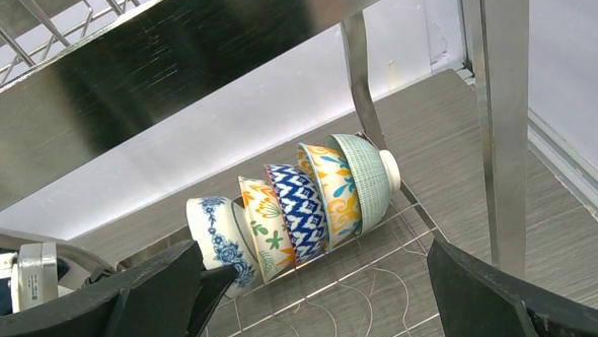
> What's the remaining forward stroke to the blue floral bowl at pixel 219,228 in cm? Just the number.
14.7
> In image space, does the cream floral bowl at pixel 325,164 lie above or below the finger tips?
above
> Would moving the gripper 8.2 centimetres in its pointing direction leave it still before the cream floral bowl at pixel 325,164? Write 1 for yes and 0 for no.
1
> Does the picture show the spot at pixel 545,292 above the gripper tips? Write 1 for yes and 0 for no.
0
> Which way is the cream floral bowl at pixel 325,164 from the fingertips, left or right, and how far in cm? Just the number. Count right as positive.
+0.9
